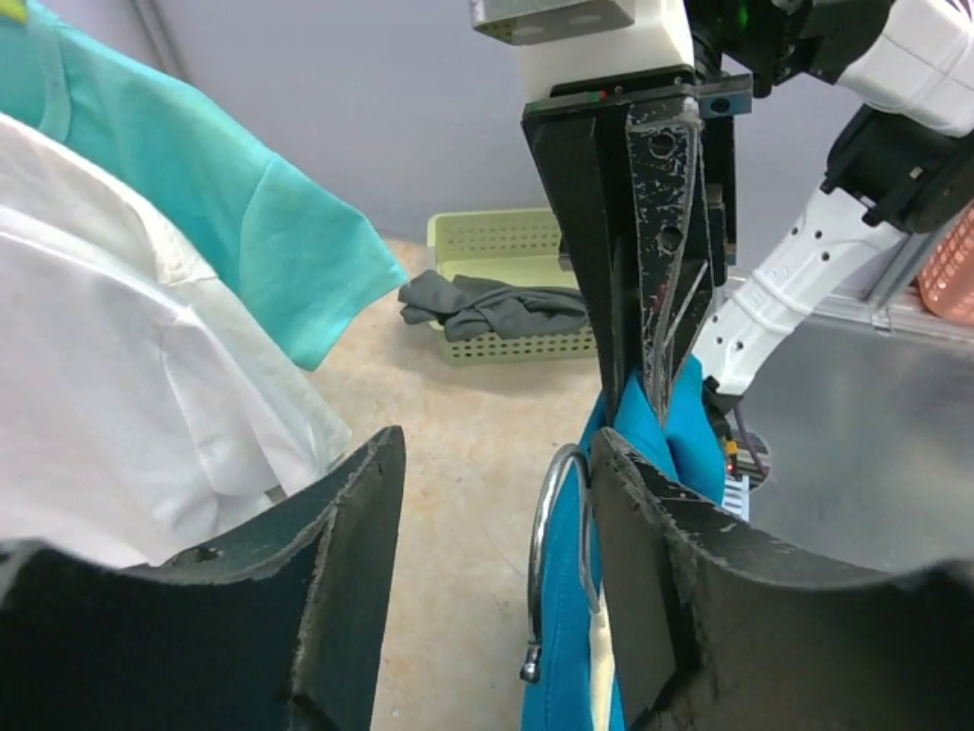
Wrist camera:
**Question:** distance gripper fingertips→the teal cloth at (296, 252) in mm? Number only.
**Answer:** 321

